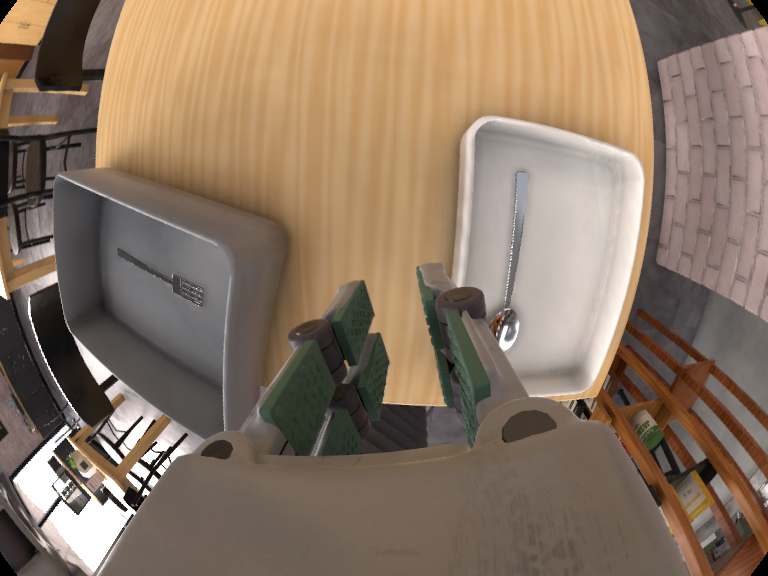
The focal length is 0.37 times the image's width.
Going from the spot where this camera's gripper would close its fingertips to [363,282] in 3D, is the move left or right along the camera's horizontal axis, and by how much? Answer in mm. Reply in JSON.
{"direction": "left", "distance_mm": 18}

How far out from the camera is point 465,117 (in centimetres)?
19.7

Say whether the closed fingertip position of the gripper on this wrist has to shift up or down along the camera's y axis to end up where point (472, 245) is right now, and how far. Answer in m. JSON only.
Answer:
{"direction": "up", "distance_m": 0.057}

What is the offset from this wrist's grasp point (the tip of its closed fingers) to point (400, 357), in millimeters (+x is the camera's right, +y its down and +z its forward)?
(9, 49, 150)

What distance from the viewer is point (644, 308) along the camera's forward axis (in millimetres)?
953

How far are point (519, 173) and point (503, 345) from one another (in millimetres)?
159

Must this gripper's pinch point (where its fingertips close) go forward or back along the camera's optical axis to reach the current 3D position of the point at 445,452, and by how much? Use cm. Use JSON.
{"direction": "back", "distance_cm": 8.9}

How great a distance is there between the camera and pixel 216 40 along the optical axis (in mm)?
177

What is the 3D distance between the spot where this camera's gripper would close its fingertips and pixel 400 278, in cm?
12.6

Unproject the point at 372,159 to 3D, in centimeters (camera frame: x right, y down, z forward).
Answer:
(-1.0, -10.7, 21.6)

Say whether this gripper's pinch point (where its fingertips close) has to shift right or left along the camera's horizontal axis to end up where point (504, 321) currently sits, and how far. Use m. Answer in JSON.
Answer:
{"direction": "right", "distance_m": 0.105}

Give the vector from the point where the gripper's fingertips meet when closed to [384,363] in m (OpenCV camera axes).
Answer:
(-0.008, 0.018, 0.015)

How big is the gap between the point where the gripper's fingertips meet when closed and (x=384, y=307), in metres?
0.133

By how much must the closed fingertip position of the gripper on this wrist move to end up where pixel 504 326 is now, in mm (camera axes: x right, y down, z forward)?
(106, 15, 121)

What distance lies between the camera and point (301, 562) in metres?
0.020

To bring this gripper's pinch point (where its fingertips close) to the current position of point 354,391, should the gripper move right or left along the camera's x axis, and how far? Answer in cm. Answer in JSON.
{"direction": "left", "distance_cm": 1.9}

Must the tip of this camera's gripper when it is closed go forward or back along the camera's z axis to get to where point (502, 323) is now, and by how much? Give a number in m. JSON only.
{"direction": "forward", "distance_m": 0.120}

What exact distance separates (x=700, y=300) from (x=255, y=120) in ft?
6.912

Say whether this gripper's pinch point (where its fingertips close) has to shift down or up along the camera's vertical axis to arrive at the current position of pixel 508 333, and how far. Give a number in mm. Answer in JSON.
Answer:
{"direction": "down", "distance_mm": 22}
